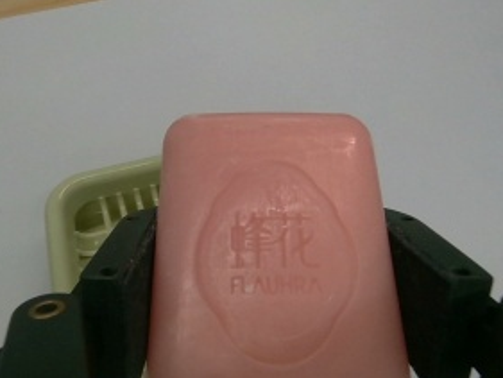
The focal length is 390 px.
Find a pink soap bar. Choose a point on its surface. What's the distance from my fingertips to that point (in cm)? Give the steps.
Where the fingertips would meet: at (257, 239), depth ≈ 11.4 cm
Pink soap bar: at (278, 352), depth ≈ 6.6 cm
Ahead = object depth − fingertip depth = 6.6 − 11.4 = -4.8 cm
Right of the fingertips ≈ 0.0 cm
Down from the fingertips ≈ 1.6 cm
Distance = √(ahead² + right² + down²) = √((-4.8)² + 0.0² + 1.6²) = 5.1 cm
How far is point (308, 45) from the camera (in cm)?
30.3
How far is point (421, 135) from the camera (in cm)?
25.6
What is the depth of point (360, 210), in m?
0.07
